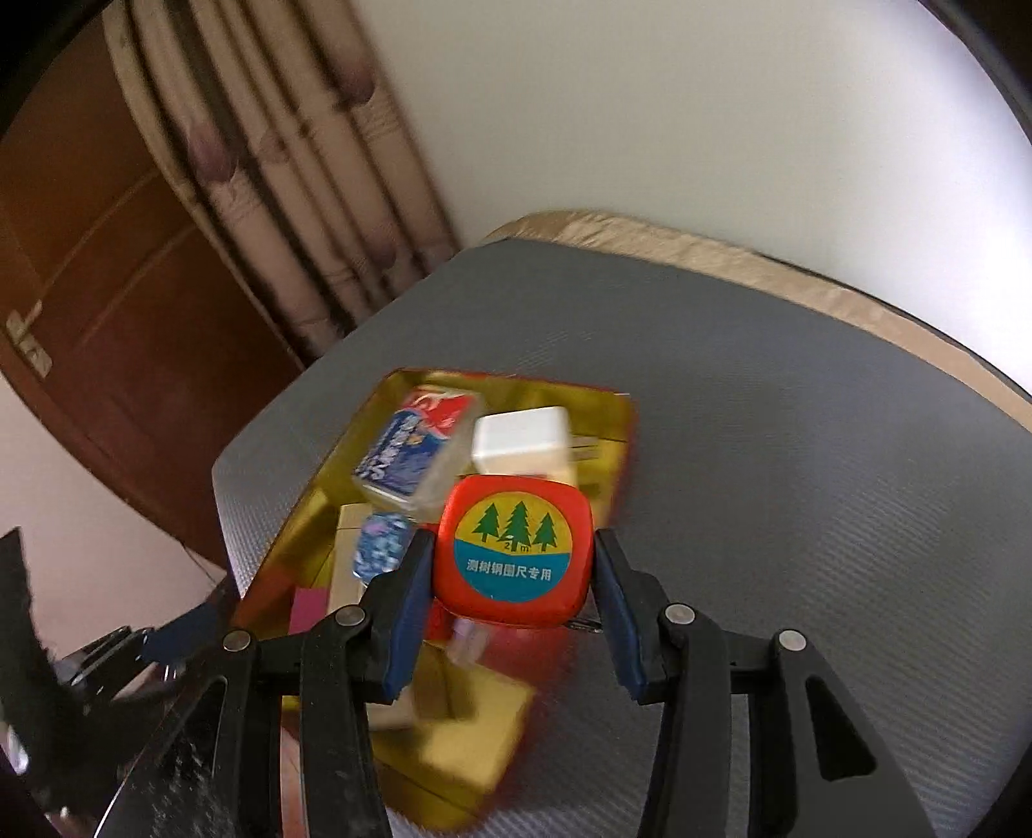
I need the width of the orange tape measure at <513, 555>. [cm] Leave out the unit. 4
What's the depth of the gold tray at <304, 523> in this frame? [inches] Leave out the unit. 9
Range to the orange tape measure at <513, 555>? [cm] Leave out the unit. 10
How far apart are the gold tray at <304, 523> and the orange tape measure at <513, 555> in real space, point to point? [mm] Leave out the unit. 195
